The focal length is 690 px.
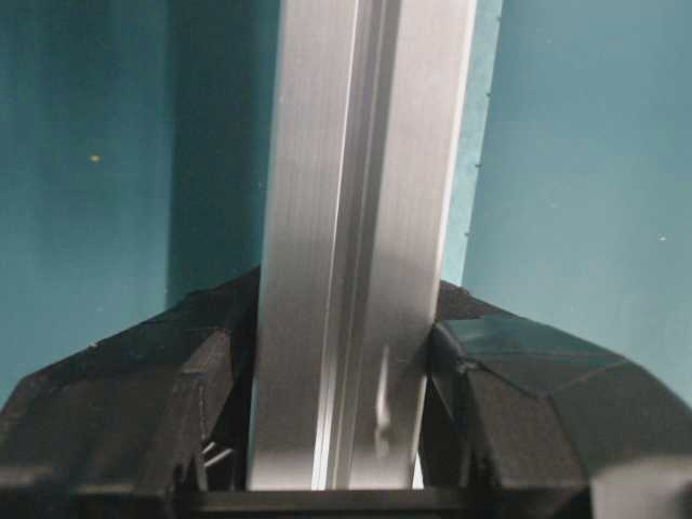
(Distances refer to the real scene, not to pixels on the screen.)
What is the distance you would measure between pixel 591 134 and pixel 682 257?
0.136ft

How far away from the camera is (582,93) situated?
0.171 meters

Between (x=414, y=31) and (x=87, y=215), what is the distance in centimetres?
10.4

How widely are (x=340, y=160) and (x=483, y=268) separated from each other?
0.296 ft

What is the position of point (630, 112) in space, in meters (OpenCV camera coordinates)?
(0.074, -0.036, 0.172)

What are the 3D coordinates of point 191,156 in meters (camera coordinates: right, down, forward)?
(-0.034, -0.024, 0.167)

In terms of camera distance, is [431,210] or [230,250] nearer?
[431,210]

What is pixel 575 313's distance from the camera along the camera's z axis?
183 mm

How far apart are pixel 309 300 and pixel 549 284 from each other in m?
0.095

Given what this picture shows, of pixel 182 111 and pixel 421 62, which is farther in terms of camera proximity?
pixel 182 111

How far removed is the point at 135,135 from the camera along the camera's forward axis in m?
0.166

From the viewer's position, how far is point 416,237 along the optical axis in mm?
106

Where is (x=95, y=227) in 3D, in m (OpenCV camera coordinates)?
(-0.059, -0.007, 0.171)

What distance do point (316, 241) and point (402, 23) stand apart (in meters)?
0.035

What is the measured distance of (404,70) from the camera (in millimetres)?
101

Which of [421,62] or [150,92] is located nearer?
[421,62]

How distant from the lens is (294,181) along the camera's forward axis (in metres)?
0.105

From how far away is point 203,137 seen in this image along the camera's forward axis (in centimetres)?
16.6

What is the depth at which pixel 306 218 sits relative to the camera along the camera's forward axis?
10.6 centimetres

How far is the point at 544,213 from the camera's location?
17.7 centimetres

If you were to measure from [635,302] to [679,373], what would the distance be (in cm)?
2.4
